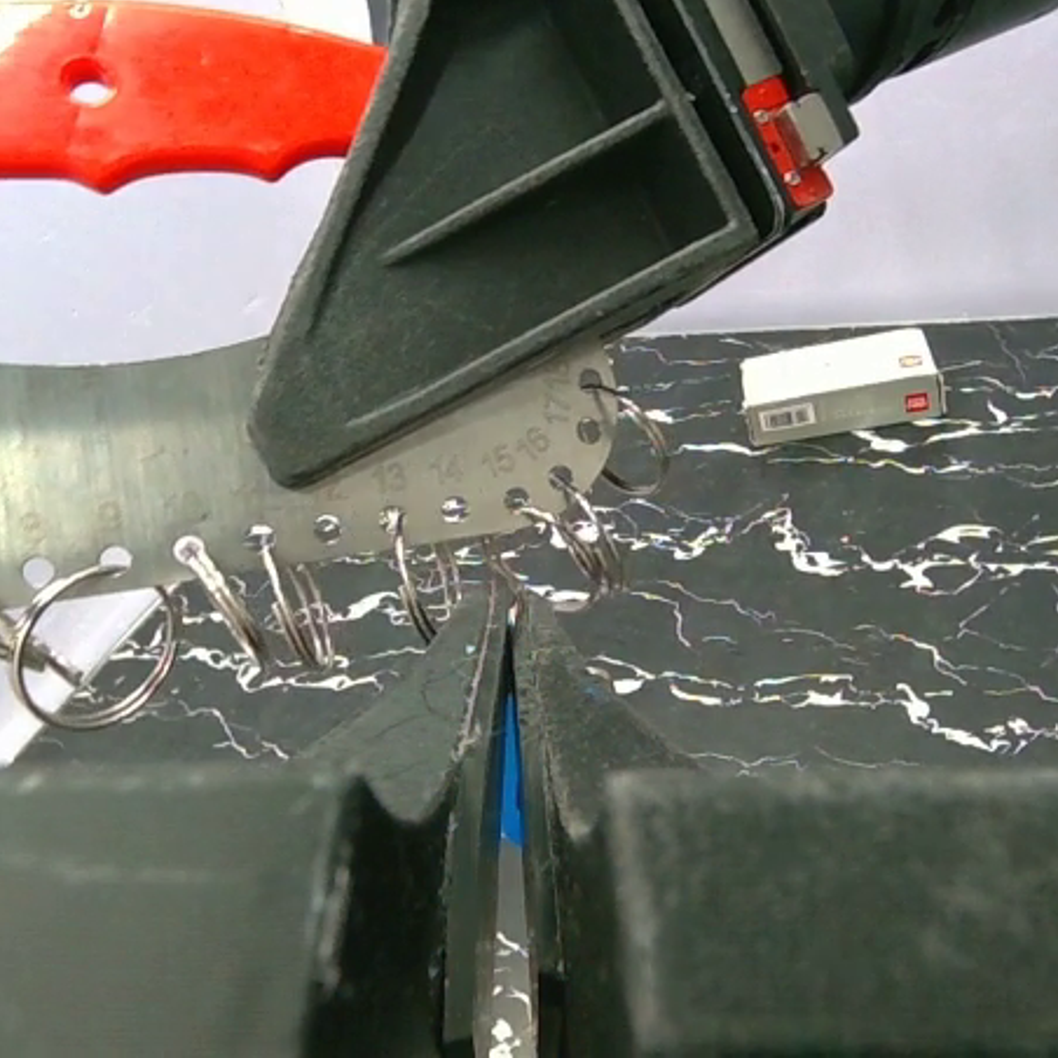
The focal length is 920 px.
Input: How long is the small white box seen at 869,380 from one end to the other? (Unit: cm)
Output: 11.1 cm or so.
